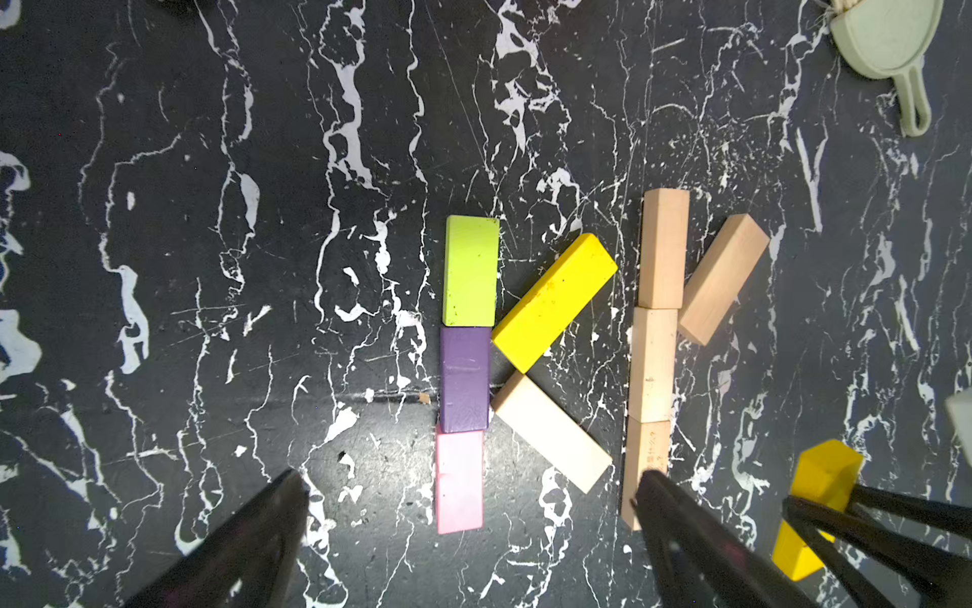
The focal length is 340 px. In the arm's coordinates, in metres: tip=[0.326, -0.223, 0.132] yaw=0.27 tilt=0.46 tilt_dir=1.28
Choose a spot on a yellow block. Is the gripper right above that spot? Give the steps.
Yellow block: pixel (538, 319)
Going straight down, the gripper lands at: (426, 368)
Gap right in the image ≈ 0.068 m
Gap up in the image ≈ 0.028 m
Image right, in the arm's axes = (cos(yaw), sin(yaw)) = (cos(0.27), sin(0.27)) = (0.964, 0.267)
Image up, in the arm's axes = (-sin(yaw), cos(yaw)) = (-0.267, 0.964)
Move = gap right × image right + gap up × image up = 0.068 × (0.964, 0.267) + 0.028 × (-0.267, 0.964) = (0.058, 0.045) m
Target = tip + move = (0.326, -0.223) + (0.058, 0.045) = (0.384, -0.178) m
Length of the move = √(0.058² + 0.045²) = 0.073 m
Lined up (within 0.02 m)? 0.073 ≥ 0.02, so no
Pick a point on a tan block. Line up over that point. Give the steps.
Tan block: pixel (727, 264)
Going straight down, the gripper lands at: (426, 368)
Gap right in the image ≈ 0.214 m
Gap up in the image ≈ 0.060 m
Image right, in the arm's axes = (cos(yaw), sin(yaw)) = (cos(0.27), sin(0.27)) = (0.964, 0.267)
Image up, in the arm's axes = (-sin(yaw), cos(yaw)) = (-0.267, 0.964)
Move = gap right × image right + gap up × image up = 0.214 × (0.964, 0.267) + 0.060 × (-0.267, 0.964) = (0.190, 0.115) m
Target = tip + move = (0.326, -0.223) + (0.190, 0.115) = (0.516, -0.108) m
Length of the move = √(0.190² + 0.115²) = 0.222 m
Already lined up (within 0.02 m)? 0.222 ≥ 0.02, so no
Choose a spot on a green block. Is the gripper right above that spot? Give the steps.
Green block: pixel (471, 233)
Going straight down, the gripper lands at: (426, 368)
Gap right in the image ≈ 0.025 m
Gap up in the image ≈ 0.077 m
Image right, in the arm's axes = (cos(yaw), sin(yaw)) = (cos(0.27), sin(0.27)) = (0.964, 0.267)
Image up, in the arm's axes = (-sin(yaw), cos(yaw)) = (-0.267, 0.964)
Move = gap right × image right + gap up × image up = 0.025 × (0.964, 0.267) + 0.077 × (-0.267, 0.964) = (0.004, 0.081) m
Target = tip + move = (0.326, -0.223) + (0.004, 0.081) = (0.330, -0.142) m
Length of the move = √(0.004² + 0.081²) = 0.081 m
Lined up (within 0.02 m)? 0.081 ≥ 0.02, so no
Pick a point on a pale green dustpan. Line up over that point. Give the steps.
Pale green dustpan: pixel (876, 45)
Going straight down, the gripper lands at: (426, 368)
Gap right in the image ≈ 0.348 m
Gap up in the image ≈ 0.217 m
Image right, in the arm's axes = (cos(yaw), sin(yaw)) = (cos(0.27), sin(0.27)) = (0.964, 0.267)
Image up, in the arm's axes = (-sin(yaw), cos(yaw)) = (-0.267, 0.964)
Move = gap right × image right + gap up × image up = 0.348 × (0.964, 0.267) + 0.217 × (-0.267, 0.964) = (0.278, 0.302) m
Target = tip + move = (0.326, -0.223) + (0.278, 0.302) = (0.604, 0.079) m
Length of the move = √(0.278² + 0.302²) = 0.410 m
Already lined up (within 0.02 m)? 0.410 ≥ 0.02, so no
